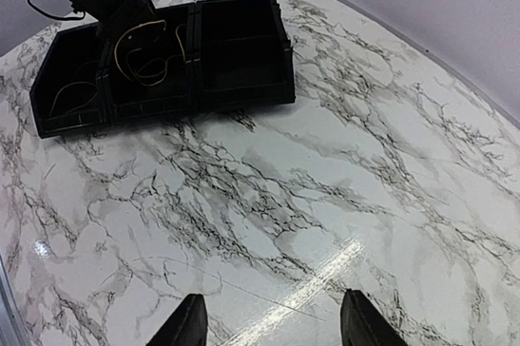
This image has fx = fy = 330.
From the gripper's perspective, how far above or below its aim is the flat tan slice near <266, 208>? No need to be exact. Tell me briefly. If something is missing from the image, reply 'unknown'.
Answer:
unknown
How big a vertical shift, in the gripper's frame, aims the gripper at the black tray near <196, 50>? No need to be exact. Use a full sentence. If something is missing from the image, reply 'unknown'.
Answer:
In the gripper frame, the black tray near <196, 50>'s up/down displacement from the approach line is 2 centimetres up.
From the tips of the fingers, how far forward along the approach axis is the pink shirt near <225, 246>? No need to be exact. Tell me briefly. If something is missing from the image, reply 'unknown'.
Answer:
unknown
